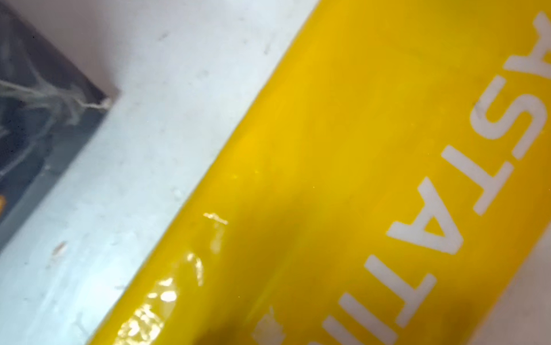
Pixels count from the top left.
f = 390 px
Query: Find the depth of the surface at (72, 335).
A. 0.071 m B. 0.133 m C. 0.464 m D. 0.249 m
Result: B. 0.133 m
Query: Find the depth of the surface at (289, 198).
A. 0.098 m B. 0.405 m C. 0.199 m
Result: A. 0.098 m
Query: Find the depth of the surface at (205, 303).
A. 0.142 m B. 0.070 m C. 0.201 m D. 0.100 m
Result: D. 0.100 m
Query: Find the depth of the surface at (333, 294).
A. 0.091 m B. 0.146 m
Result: A. 0.091 m
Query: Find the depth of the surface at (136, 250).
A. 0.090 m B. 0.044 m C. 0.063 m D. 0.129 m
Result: D. 0.129 m
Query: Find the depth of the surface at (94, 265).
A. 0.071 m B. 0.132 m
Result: B. 0.132 m
